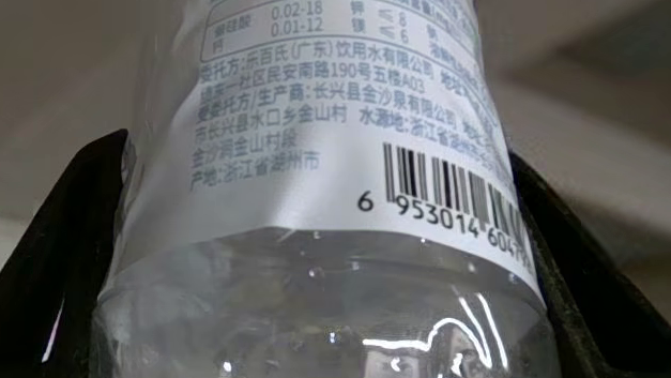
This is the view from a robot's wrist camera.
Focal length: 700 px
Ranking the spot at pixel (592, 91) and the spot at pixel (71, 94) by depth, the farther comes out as the spot at pixel (592, 91).
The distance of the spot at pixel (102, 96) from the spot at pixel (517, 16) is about 23.0 centimeters.
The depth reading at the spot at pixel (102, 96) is 38.6 centimeters.
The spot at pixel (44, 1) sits 29.3 centimeters from the camera.
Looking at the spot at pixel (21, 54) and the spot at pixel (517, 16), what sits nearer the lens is the spot at pixel (517, 16).
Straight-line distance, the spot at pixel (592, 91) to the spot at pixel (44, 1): 41.1 centimeters.
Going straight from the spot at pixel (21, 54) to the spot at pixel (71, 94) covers 4.7 centimeters.
